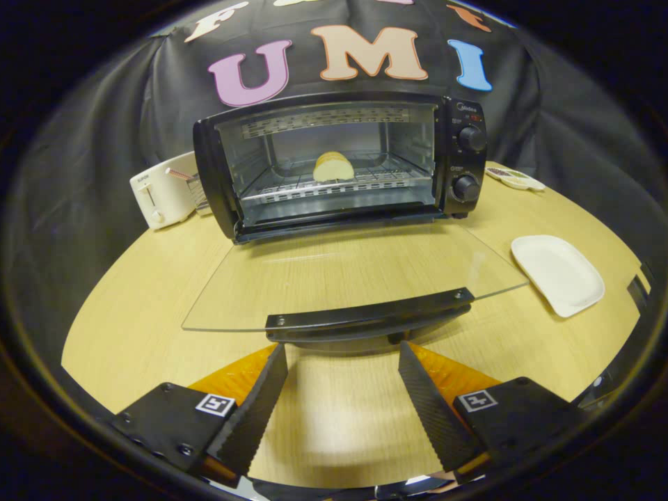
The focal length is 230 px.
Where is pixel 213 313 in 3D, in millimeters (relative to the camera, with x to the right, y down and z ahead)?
(-126, 74, 206)

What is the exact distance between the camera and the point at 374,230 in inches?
11.92

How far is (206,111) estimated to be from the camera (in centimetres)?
56.2

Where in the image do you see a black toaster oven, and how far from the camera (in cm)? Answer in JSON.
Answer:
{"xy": [340, 160], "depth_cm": 25.4}

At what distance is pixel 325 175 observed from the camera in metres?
0.27

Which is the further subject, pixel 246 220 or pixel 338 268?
pixel 246 220

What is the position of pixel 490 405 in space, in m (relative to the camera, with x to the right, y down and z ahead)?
(0.057, 0.065, 0.048)

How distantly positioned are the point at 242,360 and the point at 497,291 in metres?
0.23

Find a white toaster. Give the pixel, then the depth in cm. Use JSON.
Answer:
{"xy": [163, 191], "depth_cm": 37.6}

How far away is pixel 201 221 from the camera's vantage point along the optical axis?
420mm

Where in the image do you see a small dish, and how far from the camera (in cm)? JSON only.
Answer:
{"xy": [515, 179], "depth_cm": 43.8}

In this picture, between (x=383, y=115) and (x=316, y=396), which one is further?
(x=383, y=115)

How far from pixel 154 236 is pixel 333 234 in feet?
1.45

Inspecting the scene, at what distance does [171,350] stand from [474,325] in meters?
0.29

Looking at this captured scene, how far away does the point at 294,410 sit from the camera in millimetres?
120

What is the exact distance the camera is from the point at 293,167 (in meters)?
0.40

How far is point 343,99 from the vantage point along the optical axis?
19.1cm

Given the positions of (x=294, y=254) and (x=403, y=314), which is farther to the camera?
(x=294, y=254)

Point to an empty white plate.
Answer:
[557, 273]

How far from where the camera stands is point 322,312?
0.15m

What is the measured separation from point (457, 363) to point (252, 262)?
250 mm
